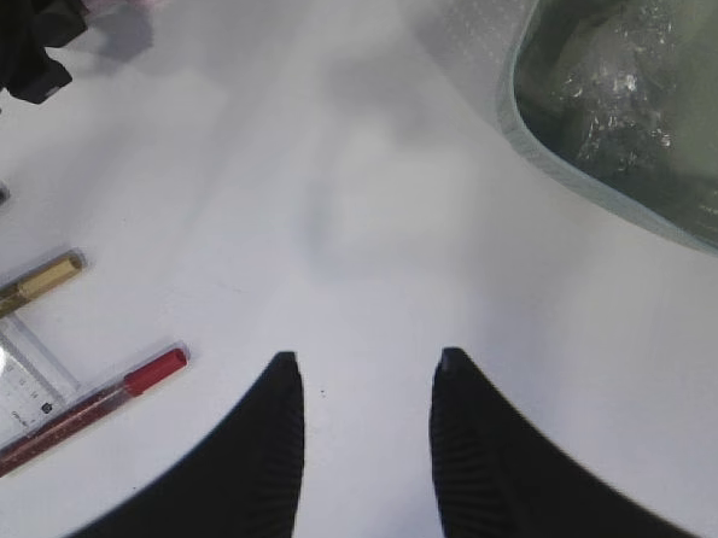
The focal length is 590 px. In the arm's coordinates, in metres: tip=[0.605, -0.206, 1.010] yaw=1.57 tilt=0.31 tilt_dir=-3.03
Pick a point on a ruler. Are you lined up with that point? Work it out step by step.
Ruler: at (11, 380)
Going straight down, the gripper lands at: (370, 242)
Gap right in the picture ~ -0.206 m
Gap up in the picture ~ -0.079 m
Picture right, in the arm's axes = (cos(yaw), sin(yaw)) = (cos(1.57), sin(1.57)) = (0.001, 1.000)
Picture up, in the arm's axes = (-sin(yaw), cos(yaw)) = (-1.000, 0.001)
Move = gap right * picture right + gap up * picture up = -0.206 * (0.001, 1.000) + (-0.079) * (-1.000, 0.001) = (0.079, -0.206) m
New position = tip + move = (0.605, -0.206) + (0.079, -0.206) = (0.684, -0.412) m
Distance to move = sqrt(0.079**2 + (-0.206)**2) = 0.221 m
Lined up (within 0.02 m)? 0.221 >= 0.02, so no
